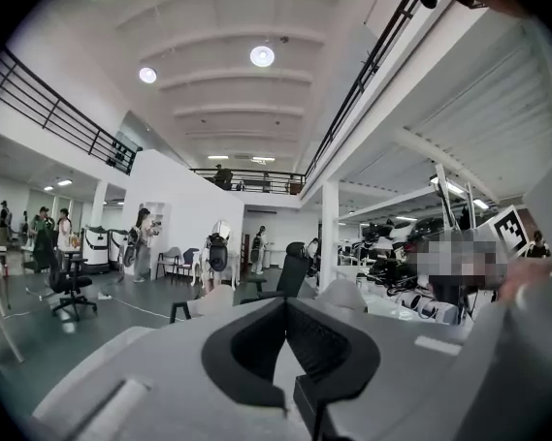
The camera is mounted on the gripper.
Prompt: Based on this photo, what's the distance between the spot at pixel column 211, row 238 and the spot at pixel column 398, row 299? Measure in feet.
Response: approx. 8.8 ft

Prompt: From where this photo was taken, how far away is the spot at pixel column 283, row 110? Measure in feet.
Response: approx. 16.8 ft

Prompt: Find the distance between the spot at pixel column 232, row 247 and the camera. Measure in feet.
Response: approx. 11.6 ft

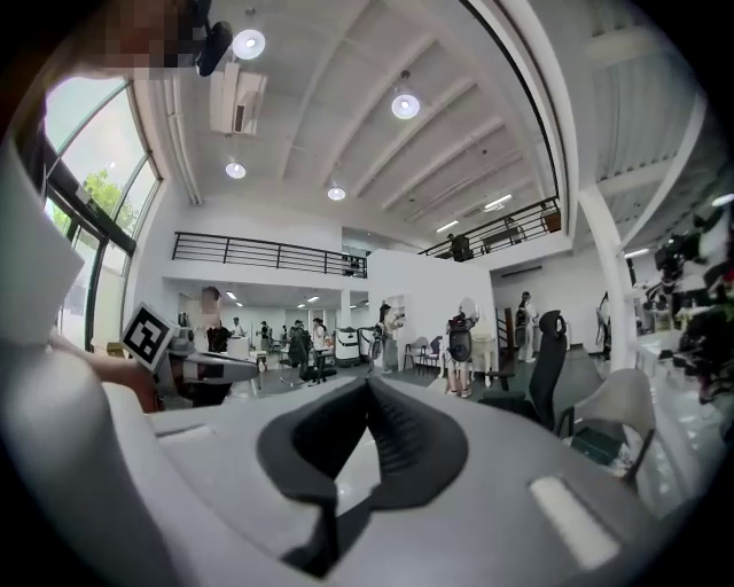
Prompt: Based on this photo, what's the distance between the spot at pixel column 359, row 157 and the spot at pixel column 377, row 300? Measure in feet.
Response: approx. 15.8 ft

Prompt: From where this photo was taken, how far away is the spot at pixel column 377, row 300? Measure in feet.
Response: approx. 18.2 ft

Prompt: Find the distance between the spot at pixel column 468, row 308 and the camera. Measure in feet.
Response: approx. 10.6 ft

